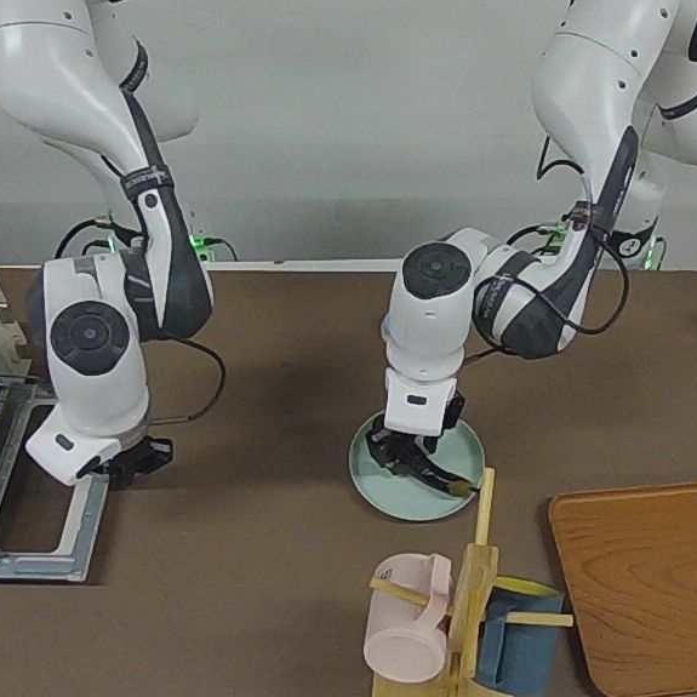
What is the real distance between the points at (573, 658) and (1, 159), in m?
1.669
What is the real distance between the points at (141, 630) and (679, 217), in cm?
170.6
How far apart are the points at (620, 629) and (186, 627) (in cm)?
51.8
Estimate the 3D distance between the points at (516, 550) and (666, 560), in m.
0.188
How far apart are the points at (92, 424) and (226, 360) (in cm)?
39.7
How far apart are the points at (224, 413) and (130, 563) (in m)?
0.248
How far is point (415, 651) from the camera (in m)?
0.686
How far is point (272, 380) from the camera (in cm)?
111.1
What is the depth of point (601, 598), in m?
0.914
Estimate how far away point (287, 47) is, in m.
1.557
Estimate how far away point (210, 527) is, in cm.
96.7
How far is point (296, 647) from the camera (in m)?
0.881
